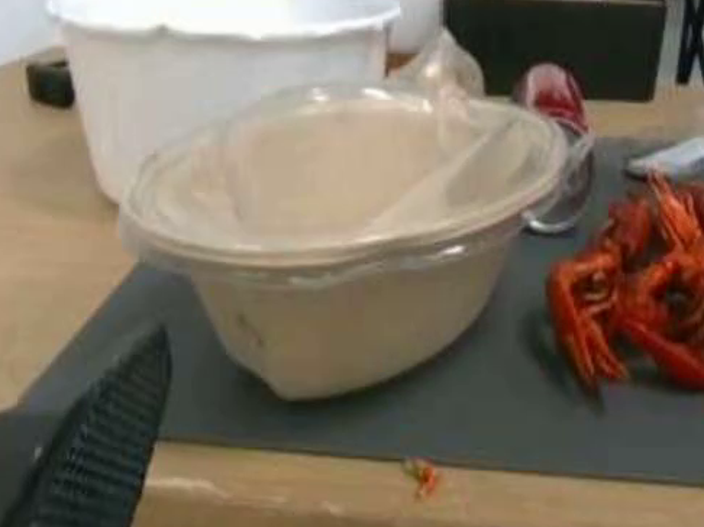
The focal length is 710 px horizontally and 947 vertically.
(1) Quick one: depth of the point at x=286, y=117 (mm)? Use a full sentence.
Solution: The picture puts the point at x=286, y=117 at a depth of 325 mm.
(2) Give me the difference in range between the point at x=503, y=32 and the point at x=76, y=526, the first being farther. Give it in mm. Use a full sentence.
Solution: The additional distance from the camera to the point at x=503, y=32, beyond the point at x=76, y=526, is 628 mm.
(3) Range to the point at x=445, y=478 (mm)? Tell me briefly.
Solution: The point at x=445, y=478 sits 248 mm from the camera.
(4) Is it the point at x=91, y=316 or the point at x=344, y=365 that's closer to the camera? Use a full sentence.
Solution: Weighing the point at x=91, y=316 against the point at x=344, y=365 for camera distance, the nearer is the point at x=344, y=365.
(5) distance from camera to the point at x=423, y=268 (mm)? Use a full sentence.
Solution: The camera is separated from the point at x=423, y=268 by 235 mm.
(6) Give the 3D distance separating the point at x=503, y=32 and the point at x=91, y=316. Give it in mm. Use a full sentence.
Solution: The Euclidean distance from the point at x=503, y=32 to the point at x=91, y=316 measures 501 mm.
